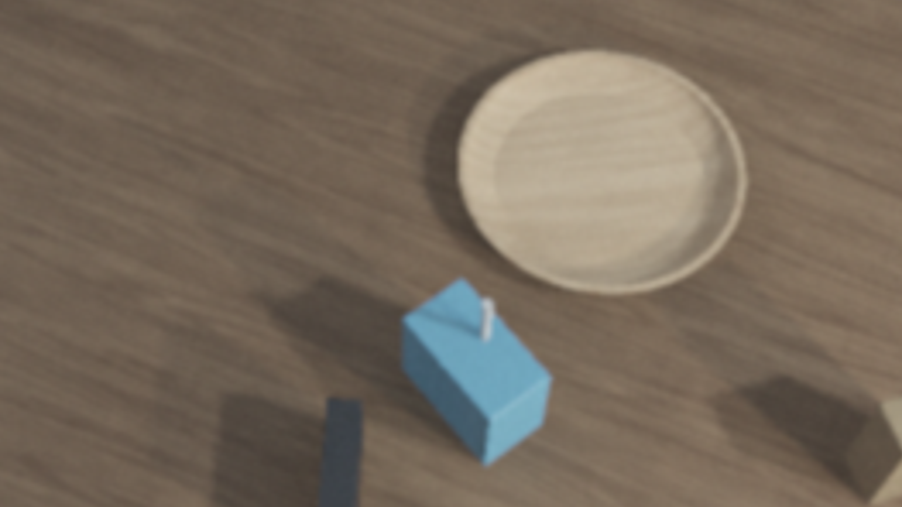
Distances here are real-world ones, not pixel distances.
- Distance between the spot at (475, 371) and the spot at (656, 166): 259 mm
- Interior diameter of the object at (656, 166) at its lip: 202 mm
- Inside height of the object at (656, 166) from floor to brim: 17 mm
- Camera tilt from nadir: 29°
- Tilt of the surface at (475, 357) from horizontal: 1°
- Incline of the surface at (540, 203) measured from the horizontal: 0°
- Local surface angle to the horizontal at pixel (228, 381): 0°
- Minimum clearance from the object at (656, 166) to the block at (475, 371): 59 mm
